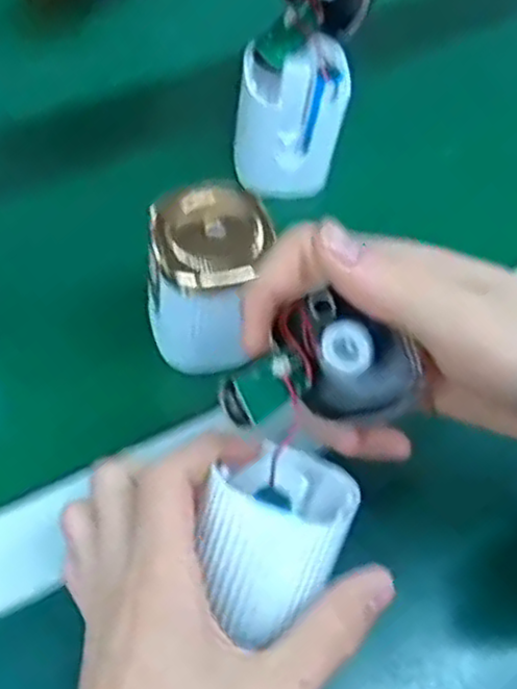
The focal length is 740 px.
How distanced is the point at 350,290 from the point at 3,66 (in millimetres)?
371

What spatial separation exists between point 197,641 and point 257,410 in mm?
80

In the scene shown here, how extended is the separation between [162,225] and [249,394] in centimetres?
10.9

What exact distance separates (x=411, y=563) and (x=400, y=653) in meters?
0.042

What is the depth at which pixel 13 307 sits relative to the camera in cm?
42.3

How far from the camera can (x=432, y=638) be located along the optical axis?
31.9 centimetres

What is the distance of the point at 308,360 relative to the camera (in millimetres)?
283

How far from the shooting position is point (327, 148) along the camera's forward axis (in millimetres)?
431

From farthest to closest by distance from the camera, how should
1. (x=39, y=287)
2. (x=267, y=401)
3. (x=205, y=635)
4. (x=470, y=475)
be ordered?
1. (x=39, y=287)
2. (x=470, y=475)
3. (x=267, y=401)
4. (x=205, y=635)

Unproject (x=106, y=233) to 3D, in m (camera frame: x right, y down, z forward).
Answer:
(-0.092, -0.065, 0.452)

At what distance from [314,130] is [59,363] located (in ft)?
0.630

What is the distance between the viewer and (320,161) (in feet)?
1.427

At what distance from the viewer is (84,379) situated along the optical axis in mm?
422

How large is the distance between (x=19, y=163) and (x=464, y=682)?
37.8cm

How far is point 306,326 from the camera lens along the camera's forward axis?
0.282 m

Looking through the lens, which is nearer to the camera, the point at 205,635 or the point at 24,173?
the point at 205,635

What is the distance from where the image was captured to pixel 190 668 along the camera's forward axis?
22.7 centimetres

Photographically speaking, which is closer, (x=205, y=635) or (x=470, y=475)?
(x=205, y=635)

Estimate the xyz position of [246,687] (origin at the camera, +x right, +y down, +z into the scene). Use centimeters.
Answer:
(-0.4, 11.0, 22.6)

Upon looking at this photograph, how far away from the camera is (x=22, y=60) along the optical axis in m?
0.505

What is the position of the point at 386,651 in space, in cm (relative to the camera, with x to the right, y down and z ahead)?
(5.5, 13.3, 31.2)

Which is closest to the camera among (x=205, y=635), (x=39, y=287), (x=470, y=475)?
(x=205, y=635)
